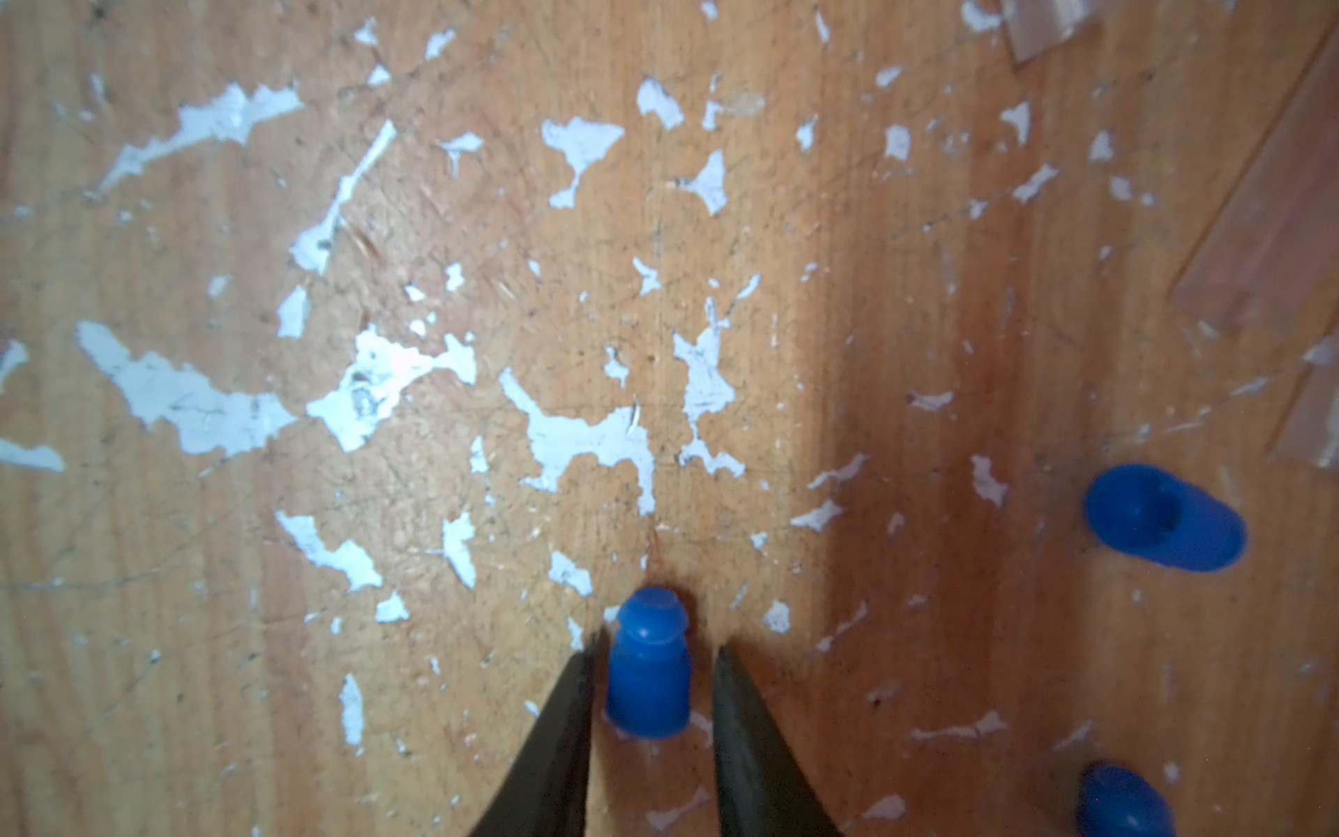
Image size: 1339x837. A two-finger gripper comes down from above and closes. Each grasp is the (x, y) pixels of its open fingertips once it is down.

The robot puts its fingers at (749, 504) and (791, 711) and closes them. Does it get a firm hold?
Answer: No

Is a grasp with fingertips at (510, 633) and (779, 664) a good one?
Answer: Yes

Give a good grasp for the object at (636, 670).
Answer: [[554, 648], [731, 642]]

